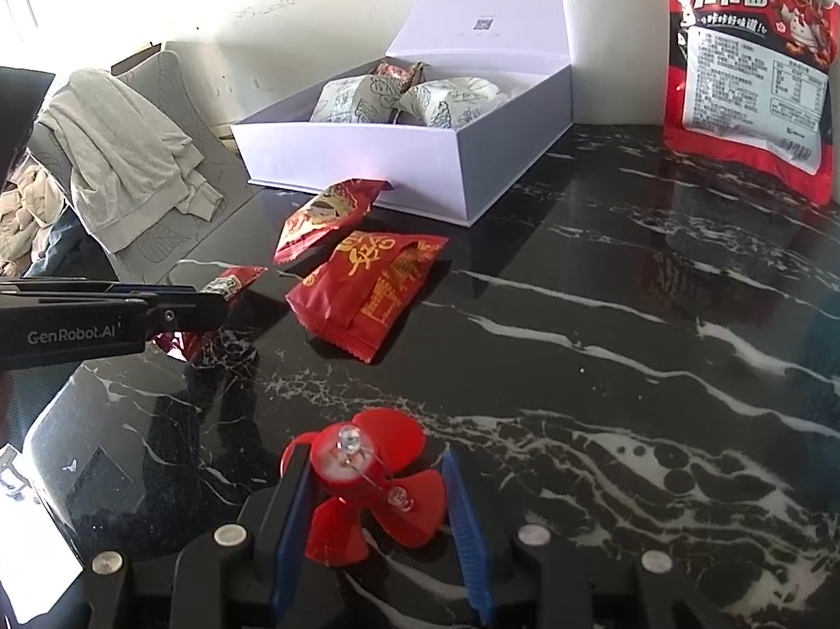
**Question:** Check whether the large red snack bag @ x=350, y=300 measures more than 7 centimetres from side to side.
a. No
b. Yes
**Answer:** a.

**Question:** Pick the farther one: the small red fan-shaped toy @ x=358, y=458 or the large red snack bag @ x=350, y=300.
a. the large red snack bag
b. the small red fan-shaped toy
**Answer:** a.

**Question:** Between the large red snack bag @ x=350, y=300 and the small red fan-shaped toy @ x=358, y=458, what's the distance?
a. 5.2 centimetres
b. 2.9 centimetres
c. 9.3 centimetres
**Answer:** c.

